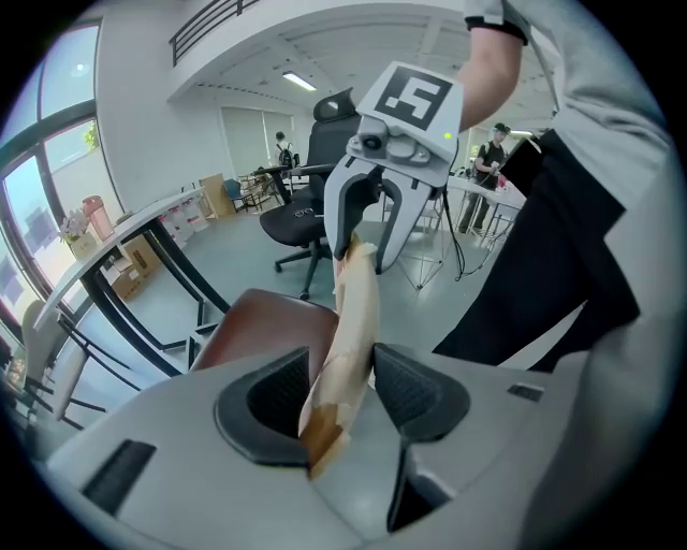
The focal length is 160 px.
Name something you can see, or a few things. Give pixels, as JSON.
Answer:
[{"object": "rail", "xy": [205, 29]}]

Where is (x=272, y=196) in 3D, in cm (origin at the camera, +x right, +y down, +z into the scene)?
(-176.6, -196.0, 381.5)

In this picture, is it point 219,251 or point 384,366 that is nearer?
point 384,366

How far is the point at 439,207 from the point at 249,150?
14.622 feet

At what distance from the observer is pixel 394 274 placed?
115.1 cm

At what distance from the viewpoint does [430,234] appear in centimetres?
159.1

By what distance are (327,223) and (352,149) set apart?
0.086m

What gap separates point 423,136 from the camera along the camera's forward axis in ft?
0.329

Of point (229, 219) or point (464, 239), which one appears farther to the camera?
point (229, 219)

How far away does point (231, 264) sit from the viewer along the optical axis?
4.506ft

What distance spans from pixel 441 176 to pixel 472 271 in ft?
4.836

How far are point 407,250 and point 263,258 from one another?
51.62 inches

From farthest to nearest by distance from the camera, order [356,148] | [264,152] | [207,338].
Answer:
1. [264,152]
2. [207,338]
3. [356,148]

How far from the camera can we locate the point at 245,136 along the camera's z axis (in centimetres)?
293.6

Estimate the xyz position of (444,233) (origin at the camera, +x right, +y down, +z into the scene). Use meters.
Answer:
(1.178, -0.419, 1.598)

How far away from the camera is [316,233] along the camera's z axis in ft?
2.742

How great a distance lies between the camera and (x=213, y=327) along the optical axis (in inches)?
33.39

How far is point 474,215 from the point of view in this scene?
1723mm
